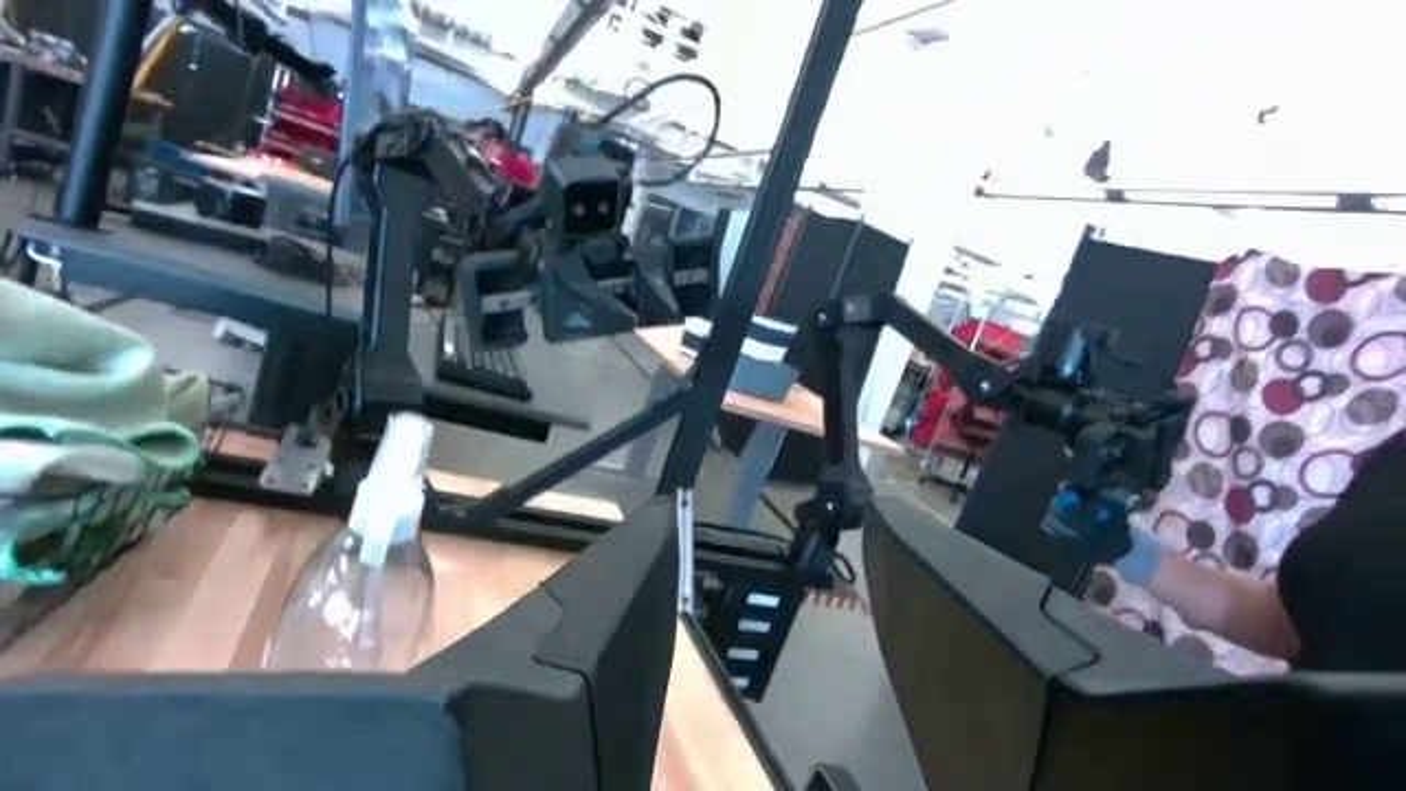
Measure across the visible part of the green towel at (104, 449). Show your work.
Physical size ≈ 18.4 cm
Endpoints: (104, 319), (104, 561)
Size in pixels = 561 − 319 = 242 px
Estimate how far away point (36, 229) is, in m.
0.91
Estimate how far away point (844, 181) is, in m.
5.03
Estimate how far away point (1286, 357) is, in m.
2.02
